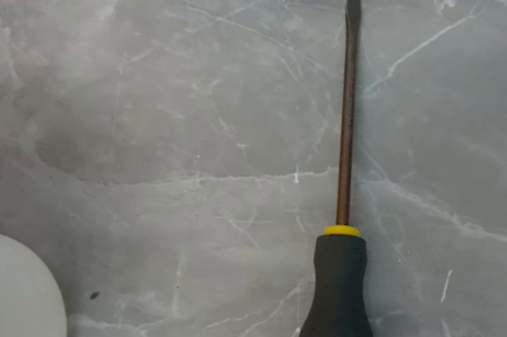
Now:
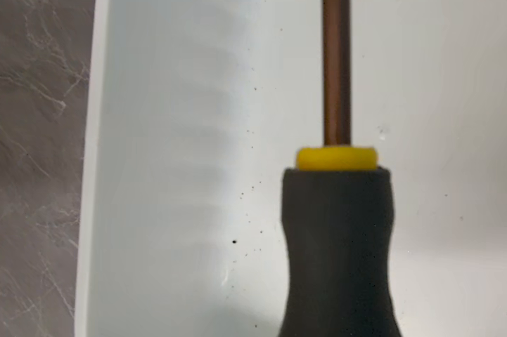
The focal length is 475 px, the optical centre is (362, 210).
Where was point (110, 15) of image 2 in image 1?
out of view
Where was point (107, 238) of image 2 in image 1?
out of view
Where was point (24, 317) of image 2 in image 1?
out of view
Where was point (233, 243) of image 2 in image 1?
out of view
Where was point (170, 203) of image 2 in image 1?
out of view
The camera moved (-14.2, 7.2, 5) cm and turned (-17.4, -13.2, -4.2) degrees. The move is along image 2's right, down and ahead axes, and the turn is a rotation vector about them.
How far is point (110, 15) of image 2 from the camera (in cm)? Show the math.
Same point in image 1: out of view, so can't triangulate
Estimated depth ≈ 16.1 cm
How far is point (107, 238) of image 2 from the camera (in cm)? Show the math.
Same point in image 1: out of view, so can't triangulate
Estimated depth ≈ 17.1 cm
